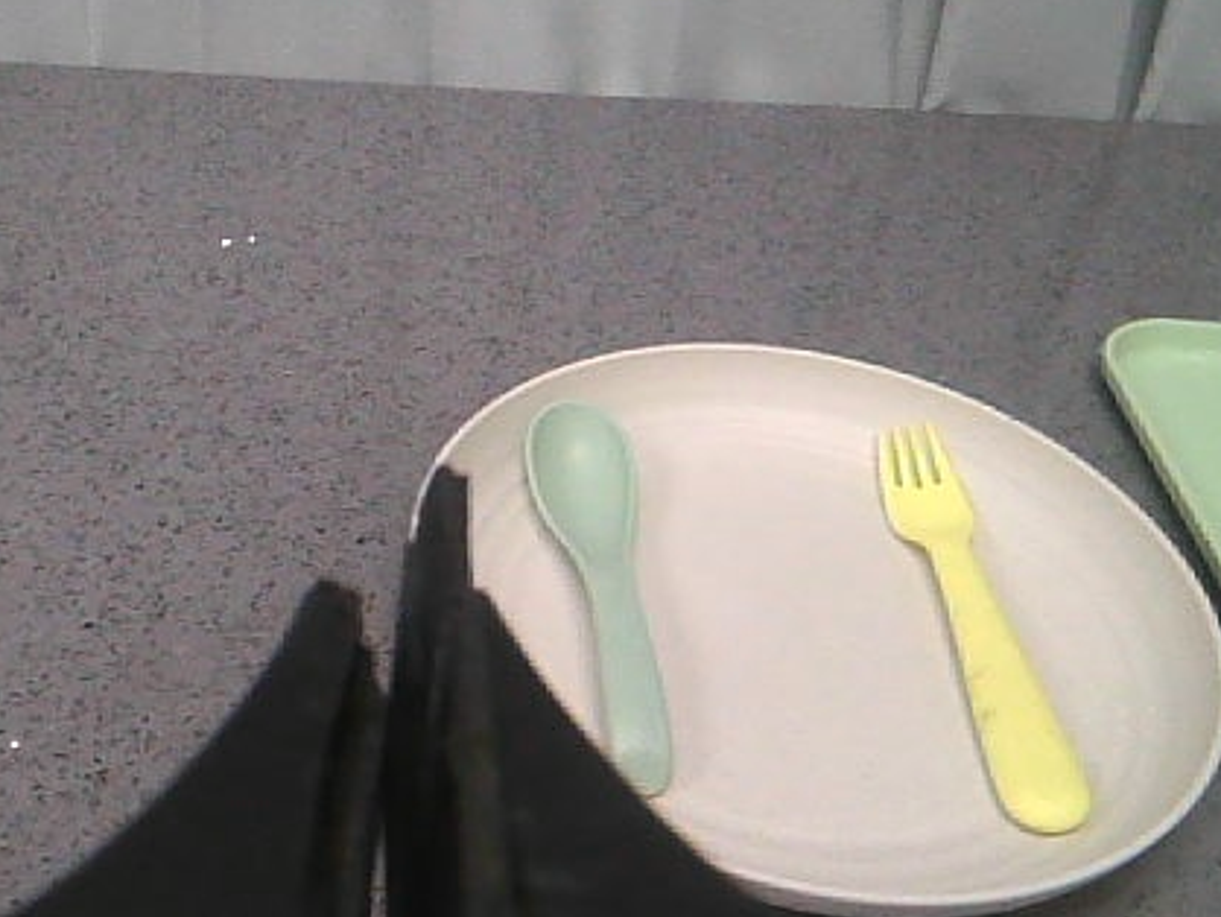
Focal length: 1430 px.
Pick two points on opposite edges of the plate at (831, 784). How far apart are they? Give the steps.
Actual span ≈ 21.7 cm
Edges: (621, 353), (1095, 874)
Apparent span = √((1095 − 621)² + (874 − 353)²) = 704 px
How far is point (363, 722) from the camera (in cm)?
10.8
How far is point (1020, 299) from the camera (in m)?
0.59
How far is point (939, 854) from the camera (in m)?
0.36
